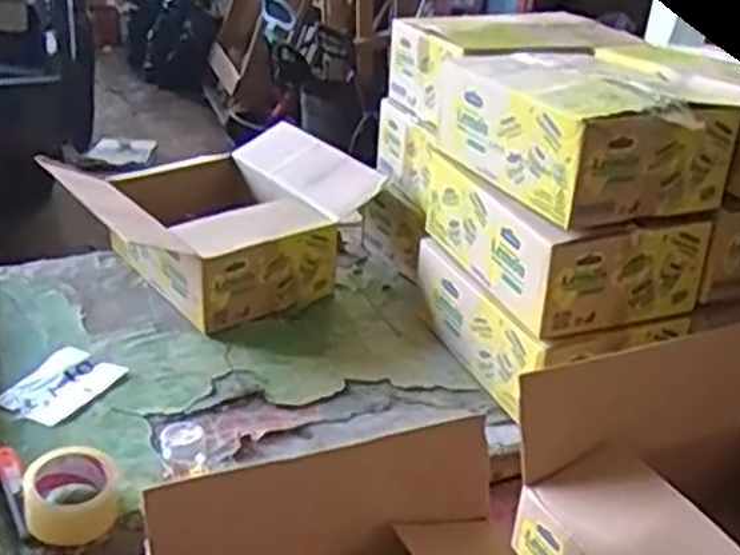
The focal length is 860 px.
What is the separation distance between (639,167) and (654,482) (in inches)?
13.72

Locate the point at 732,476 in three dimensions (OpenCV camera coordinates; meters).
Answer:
(0.421, 0.231, 0.997)

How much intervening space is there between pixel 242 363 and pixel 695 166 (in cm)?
65.0

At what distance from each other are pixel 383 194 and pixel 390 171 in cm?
5.6

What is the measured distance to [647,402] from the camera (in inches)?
37.30

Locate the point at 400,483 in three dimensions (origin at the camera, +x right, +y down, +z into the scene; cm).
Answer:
(2.9, 19.4, 81.4)

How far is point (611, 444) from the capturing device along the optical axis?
0.923 metres

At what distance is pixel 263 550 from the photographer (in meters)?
0.772

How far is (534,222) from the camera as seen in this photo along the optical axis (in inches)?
40.44

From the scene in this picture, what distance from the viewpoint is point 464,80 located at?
114.2 centimetres

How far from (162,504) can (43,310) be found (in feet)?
2.266

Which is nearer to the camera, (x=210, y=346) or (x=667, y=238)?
(x=667, y=238)

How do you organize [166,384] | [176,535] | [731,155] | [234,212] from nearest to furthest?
[176,535] < [731,155] < [166,384] < [234,212]

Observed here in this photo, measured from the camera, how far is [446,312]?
4.132 feet

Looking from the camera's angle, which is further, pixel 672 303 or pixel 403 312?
pixel 403 312

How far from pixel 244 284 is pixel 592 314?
508mm

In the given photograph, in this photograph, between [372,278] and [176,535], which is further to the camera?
[372,278]

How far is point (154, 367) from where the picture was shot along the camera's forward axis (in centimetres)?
119.9

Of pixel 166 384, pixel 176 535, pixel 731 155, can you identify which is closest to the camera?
pixel 176 535

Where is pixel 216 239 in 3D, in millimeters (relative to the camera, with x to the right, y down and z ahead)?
(-238, -59, 1348)

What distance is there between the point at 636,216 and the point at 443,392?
360 mm

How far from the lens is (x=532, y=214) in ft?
3.369

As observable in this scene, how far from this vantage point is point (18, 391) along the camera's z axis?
3.689ft
